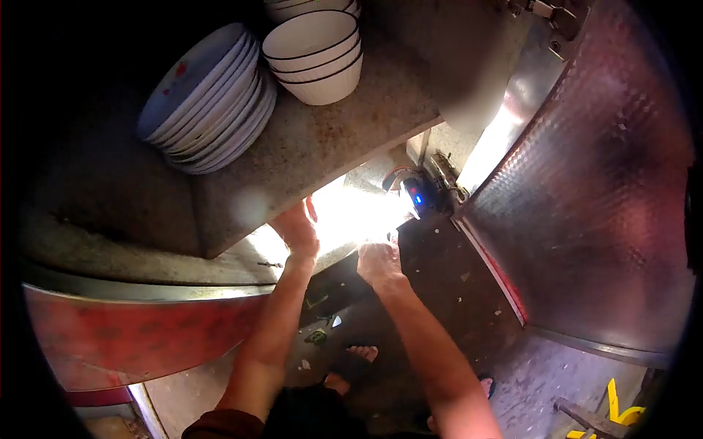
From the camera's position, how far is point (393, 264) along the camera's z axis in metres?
0.398

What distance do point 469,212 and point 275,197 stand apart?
1.291 feet

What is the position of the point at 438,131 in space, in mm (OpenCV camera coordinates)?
(145, -161, 379)

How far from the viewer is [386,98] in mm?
253

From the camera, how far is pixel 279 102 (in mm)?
294

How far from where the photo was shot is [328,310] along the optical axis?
0.614m

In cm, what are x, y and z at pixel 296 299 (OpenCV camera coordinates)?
(-10.6, 13.5, 34.5)

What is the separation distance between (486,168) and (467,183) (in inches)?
3.08

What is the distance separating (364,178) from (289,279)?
0.306m

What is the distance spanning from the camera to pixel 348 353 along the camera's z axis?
1.787ft

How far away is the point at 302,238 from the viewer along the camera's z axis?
1.222 feet

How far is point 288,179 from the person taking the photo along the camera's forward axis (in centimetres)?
24.0

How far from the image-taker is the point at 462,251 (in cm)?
60.4

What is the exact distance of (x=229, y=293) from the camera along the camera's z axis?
25.1 centimetres

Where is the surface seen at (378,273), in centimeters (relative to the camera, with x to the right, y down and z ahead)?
(3.3, 9.8, 38.4)
